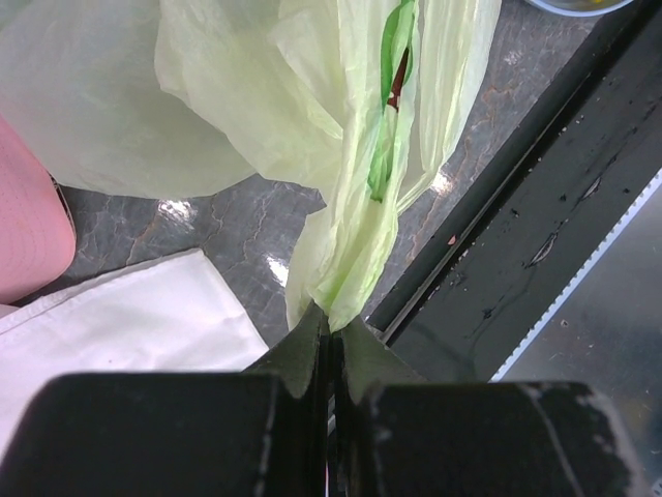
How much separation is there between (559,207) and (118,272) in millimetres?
362

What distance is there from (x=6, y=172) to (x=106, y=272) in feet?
0.29

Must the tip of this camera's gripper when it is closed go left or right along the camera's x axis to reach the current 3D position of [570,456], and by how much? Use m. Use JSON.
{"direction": "right", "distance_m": 0.019}

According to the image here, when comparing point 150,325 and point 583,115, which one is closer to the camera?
point 150,325

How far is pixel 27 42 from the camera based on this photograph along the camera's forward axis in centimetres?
21.2

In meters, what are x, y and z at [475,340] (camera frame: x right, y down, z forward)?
(0.128, 0.084, 0.376)

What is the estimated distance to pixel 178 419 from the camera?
31mm

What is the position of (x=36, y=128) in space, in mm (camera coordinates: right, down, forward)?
(-159, -64, 212)

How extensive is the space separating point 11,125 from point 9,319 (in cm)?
11.0

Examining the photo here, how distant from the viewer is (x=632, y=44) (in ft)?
1.11

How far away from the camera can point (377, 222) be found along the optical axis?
0.337ft

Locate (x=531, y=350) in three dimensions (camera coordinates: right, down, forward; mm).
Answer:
(193, 100, 401)

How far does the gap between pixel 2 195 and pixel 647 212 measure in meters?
0.51

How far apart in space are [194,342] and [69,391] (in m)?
0.28

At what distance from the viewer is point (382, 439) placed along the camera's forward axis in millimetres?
32

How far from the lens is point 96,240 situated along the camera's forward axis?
268 mm

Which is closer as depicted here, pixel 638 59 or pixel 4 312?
pixel 4 312

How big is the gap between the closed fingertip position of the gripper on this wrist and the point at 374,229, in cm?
5.3

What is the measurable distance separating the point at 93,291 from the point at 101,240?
34 mm

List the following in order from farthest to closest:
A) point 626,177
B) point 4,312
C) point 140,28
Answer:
point 626,177 → point 4,312 → point 140,28

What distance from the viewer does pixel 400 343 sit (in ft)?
1.17

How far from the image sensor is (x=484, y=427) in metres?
0.03

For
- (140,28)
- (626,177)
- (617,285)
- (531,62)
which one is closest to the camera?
(140,28)

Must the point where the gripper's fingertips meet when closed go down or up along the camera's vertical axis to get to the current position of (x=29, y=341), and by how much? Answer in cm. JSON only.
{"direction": "down", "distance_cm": 3.6}

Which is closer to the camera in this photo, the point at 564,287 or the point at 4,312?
the point at 4,312

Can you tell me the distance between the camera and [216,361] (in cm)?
30.0

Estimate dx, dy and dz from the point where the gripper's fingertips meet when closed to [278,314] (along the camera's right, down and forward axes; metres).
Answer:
(-0.044, 0.032, 0.169)
